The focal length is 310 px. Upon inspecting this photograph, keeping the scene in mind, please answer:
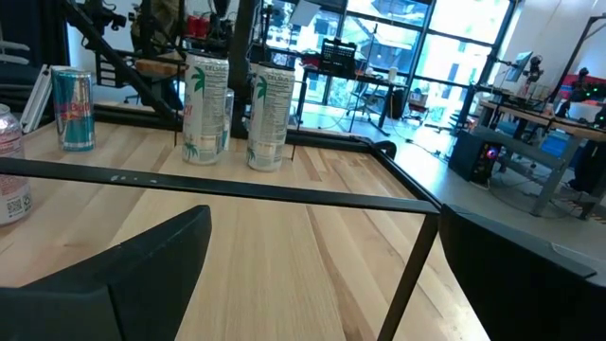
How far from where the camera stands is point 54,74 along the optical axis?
1.526 ft

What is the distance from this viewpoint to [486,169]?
3.123m

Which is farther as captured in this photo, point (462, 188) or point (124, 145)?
point (462, 188)

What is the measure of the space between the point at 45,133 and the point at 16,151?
29.1 cm

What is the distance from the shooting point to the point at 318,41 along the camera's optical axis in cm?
391.5

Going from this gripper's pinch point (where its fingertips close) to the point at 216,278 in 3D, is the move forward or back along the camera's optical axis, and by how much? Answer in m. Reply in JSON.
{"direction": "forward", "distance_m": 0.206}

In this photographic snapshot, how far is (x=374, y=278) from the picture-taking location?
361 mm

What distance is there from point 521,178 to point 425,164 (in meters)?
1.183

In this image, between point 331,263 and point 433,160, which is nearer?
point 331,263

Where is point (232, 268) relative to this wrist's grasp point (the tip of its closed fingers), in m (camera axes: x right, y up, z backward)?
(-0.086, -0.086, -0.222)

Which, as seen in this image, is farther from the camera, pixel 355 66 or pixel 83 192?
pixel 355 66

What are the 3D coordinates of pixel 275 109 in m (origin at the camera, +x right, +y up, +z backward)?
(-0.041, 0.095, -0.468)

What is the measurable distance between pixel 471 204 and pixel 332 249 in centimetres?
266.2

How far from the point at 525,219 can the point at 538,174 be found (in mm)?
826

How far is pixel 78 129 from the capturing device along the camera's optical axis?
50.5cm

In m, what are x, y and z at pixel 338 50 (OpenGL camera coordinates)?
(0.437, 1.454, -3.682)

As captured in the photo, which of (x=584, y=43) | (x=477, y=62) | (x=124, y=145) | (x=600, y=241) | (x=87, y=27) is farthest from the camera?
(x=477, y=62)

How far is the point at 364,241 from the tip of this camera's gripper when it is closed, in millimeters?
334

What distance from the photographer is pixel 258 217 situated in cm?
42.9

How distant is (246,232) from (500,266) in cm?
34.0

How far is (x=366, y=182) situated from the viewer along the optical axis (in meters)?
0.620

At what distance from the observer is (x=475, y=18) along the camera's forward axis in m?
4.000

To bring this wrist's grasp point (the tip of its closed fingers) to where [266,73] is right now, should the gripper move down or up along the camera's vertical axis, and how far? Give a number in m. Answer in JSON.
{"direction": "up", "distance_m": 0.162}

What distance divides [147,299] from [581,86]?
147.41 inches

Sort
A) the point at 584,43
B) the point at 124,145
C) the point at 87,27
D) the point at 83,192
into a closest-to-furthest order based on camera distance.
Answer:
the point at 83,192 → the point at 124,145 → the point at 87,27 → the point at 584,43

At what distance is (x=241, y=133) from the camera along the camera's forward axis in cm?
72.2

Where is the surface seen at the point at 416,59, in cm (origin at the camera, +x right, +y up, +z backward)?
(152.8, 150.8, -409.8)
